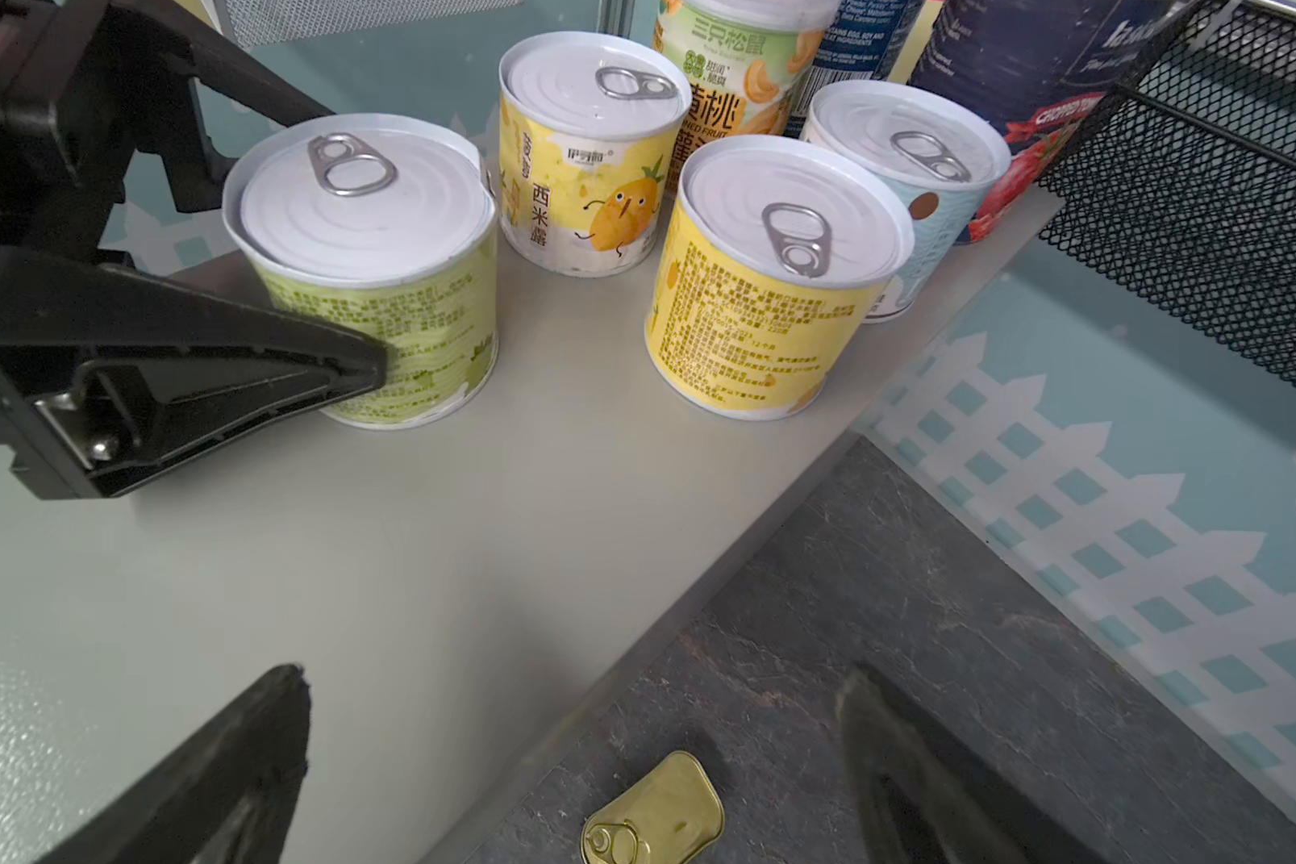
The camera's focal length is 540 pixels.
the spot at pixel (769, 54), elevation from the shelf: 0.070 m.
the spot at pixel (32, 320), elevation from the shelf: 0.074 m.
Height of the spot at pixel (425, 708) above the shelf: 0.000 m.
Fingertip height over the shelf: 0.053 m.
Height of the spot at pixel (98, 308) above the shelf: 0.071 m.
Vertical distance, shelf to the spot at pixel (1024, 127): 0.060 m.
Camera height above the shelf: 0.158 m.
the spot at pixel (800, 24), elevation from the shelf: 0.081 m.
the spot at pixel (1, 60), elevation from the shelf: 0.087 m.
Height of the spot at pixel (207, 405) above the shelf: 0.029 m.
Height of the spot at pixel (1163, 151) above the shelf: 0.041 m.
